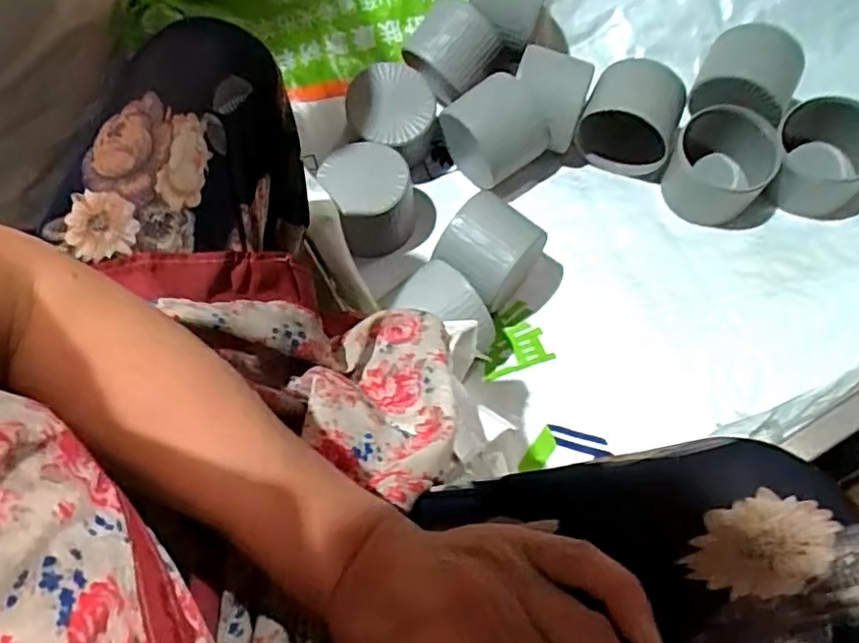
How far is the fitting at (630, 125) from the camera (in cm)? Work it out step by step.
Edge pixels: (650, 59), (612, 173)
True size ≈ 14.0 cm
Size in pixels = √((650 - 612)² + (173 - 59)²) = 120 px
Focal length ≈ 650 px
Depth = focal length · true size / size in pixels = 650 · 14.0 / 120 = 75.8 cm
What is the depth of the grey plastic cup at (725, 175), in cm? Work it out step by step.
Edge pixels: (717, 105), (717, 227)
True size ≈ 13.8 cm
Size in pixels = 227 - 105 = 122 px
Depth = focal length · true size / size in pixels = 650 · 13.8 / 122 = 73.5 cm
